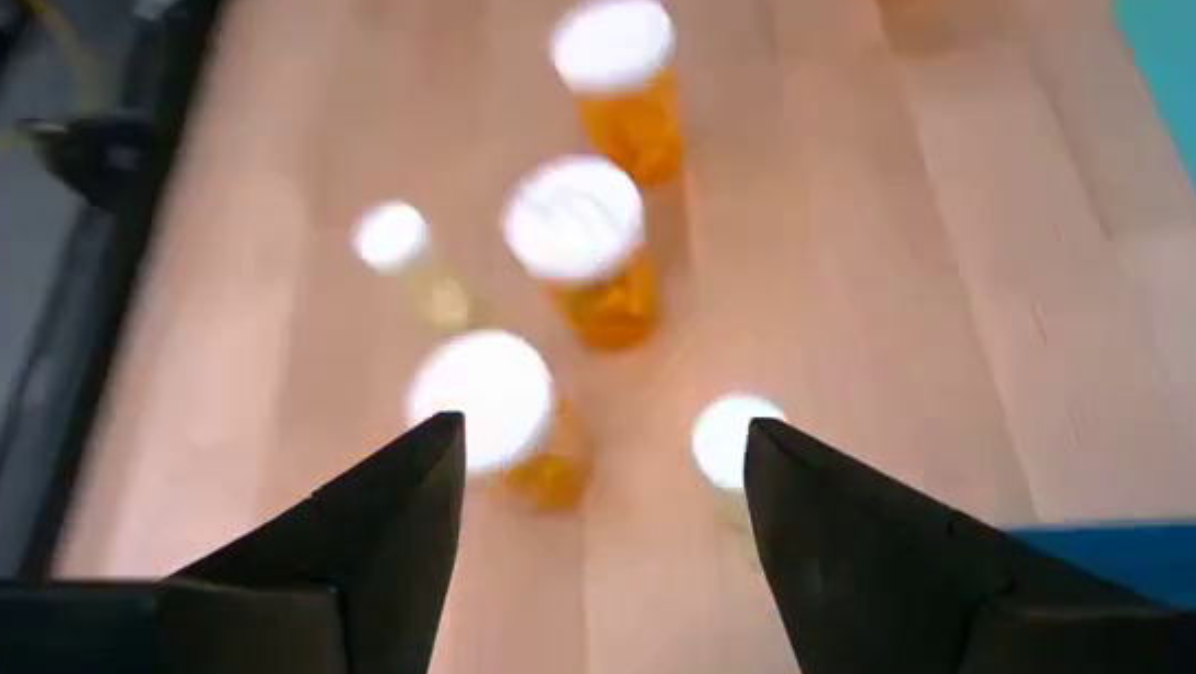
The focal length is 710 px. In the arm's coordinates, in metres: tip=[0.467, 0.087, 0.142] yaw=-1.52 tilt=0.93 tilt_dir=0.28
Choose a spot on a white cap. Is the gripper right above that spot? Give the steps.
White cap: pixel (481, 378)
Going straight down, the gripper lands at: (710, 608)
Gap right in the picture ≈ -0.050 m
Gap up in the picture ≈ 0.054 m
Picture right, in the arm's axes = (cos(yaw), sin(yaw)) = (cos(-1.52), sin(-1.52)) = (0.051, -0.999)
Picture up, in the arm's axes = (-sin(yaw), cos(yaw)) = (0.999, 0.051)
Move = gap right × picture right + gap up × picture up = -0.050 × (0.051, -0.999) + 0.054 × (0.999, 0.051) = (0.051, 0.053) m
Target = tip + move = (0.467, 0.087) + (0.051, 0.053) = (0.518, 0.140) m
Length of the move = √(0.051² + 0.053²) = 0.074 m
Lined up (within 0.02 m)? 0.074 ≥ 0.02, so no
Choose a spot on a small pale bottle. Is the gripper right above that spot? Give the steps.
Small pale bottle: pixel (393, 246)
Going straight down, the gripper lands at: (710, 608)
Gap right in the picture ≈ -0.088 m
Gap up in the picture ≈ 0.115 m
Picture right, in the arm's axes = (cos(yaw), sin(yaw)) = (cos(-1.52), sin(-1.52)) = (0.051, -0.999)
Picture up, in the arm's axes = (-sin(yaw), cos(yaw)) = (0.999, 0.051)
Move = gap right × picture right + gap up × picture up = -0.088 × (0.051, -0.999) + 0.115 × (0.999, 0.051) = (0.110, 0.094) m
Target = tip + move = (0.467, 0.087) + (0.110, 0.094) = (0.577, 0.181) m
Length of the move = √(0.110² + 0.094²) = 0.145 m
Lined up (within 0.02 m)? 0.145 ≥ 0.02, so no
